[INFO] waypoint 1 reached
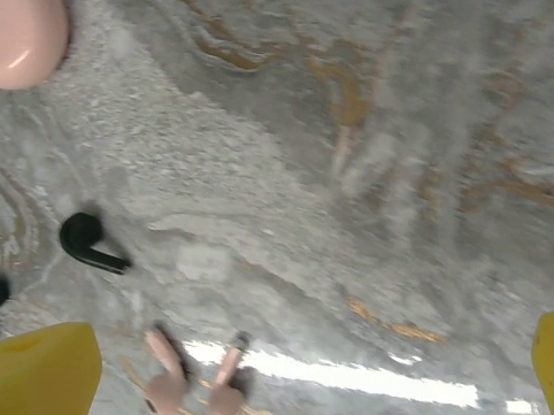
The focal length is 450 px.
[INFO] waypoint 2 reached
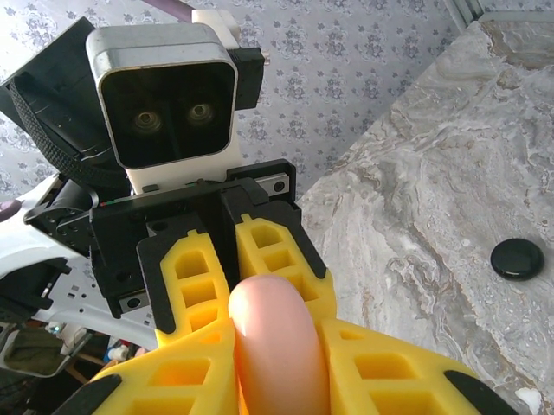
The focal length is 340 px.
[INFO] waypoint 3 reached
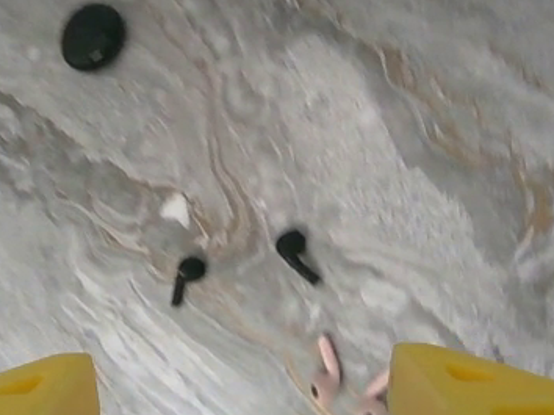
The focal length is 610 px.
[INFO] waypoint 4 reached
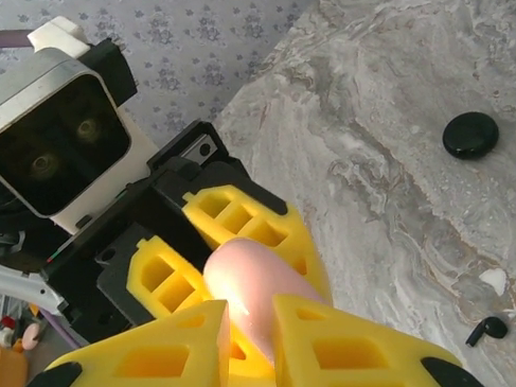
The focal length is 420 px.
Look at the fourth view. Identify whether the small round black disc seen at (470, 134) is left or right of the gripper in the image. Right
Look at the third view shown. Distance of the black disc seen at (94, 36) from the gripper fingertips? About 13.4 inches
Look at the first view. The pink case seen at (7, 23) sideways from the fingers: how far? 4.6 inches left
